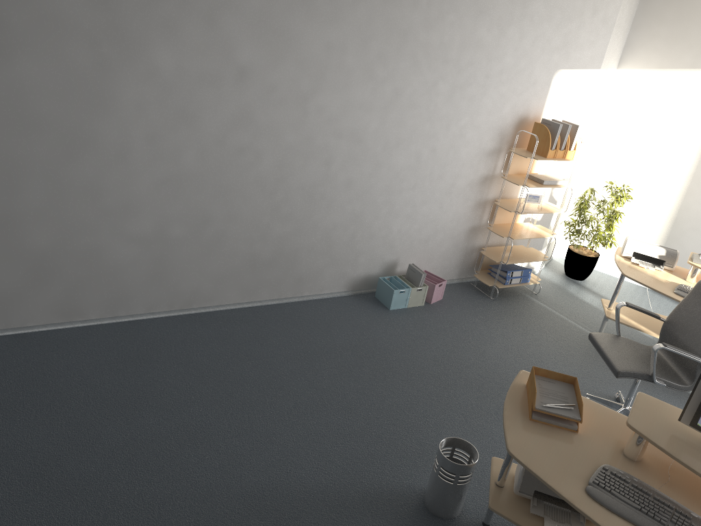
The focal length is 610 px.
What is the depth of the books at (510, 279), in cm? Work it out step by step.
Edge pixels: (488, 274), (530, 275)
Real size ≈ 41.0 cm
Size in the image = √((530 - 488)² + (275 - 274)²) = 42 px
Depth = focal length · real size / size in the image = 610 · 41.0 / 42 = 595.5 cm
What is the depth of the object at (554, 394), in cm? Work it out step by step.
Edge pixels: (532, 366), (577, 430)
Real size ≈ 37.8 cm
Size in the image = √((577 - 532)² + (430 - 366)²) = 78 px
Depth = focal length · real size / size in the image = 610 · 37.8 / 78 = 295.6 cm
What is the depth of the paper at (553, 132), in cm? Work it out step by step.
Edge pixels: (551, 120), (551, 150)
Real size ≈ 26.4 cm
Size in the image = 150 - 120 = 30 px
Depth = focal length · real size / size in the image = 610 · 26.4 / 30 = 536.8 cm
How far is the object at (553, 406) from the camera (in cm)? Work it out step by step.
Edge pixels: (533, 406), (581, 418)
Real size ≈ 24.2 cm
Size in the image = √((581 - 533)² + (418 - 406)²) = 49 px
Depth = focal length · real size / size in the image = 610 · 24.2 / 49 = 301.3 cm
